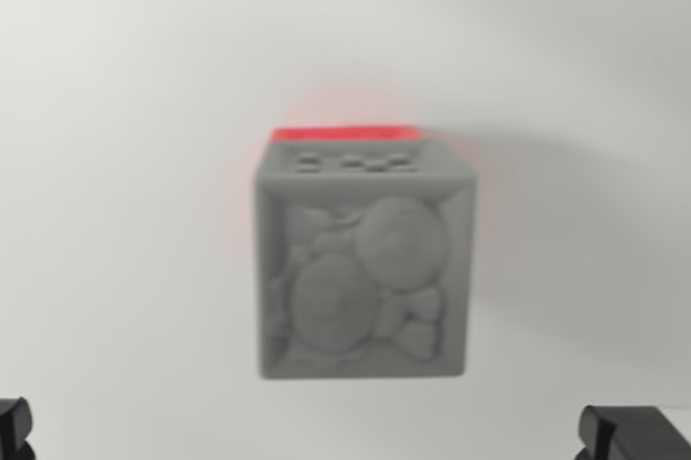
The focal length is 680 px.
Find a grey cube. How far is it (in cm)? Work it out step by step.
Position in the image: (365, 223)
Opposite edges: (258, 259), (471, 257)
Size in the image = √((471 - 258)² + (259 - 257)²) = 213 px
Real size ≈ 5.3 cm
Distance from the camera = focal length · real size / size in the image = 680 · 5.3 / 213 = 16.9 cm
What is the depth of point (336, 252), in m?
0.17
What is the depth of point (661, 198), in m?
0.27
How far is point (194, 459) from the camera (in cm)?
30.7
